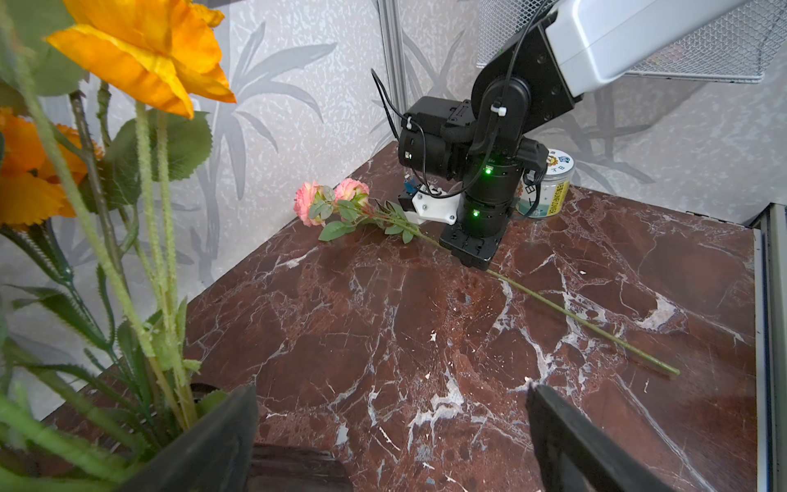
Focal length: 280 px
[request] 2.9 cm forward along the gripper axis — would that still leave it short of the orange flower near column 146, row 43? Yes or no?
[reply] Yes.
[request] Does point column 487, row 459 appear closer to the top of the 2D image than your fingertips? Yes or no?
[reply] No.
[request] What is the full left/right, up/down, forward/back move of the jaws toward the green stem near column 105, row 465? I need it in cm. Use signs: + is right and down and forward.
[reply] [-11.5, +3.5, -0.2]
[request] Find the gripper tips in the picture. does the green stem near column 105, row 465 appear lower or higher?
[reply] Lower.
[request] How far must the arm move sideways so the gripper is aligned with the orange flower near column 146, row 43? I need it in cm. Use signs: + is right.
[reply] -9.4
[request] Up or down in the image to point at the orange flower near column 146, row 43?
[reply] up
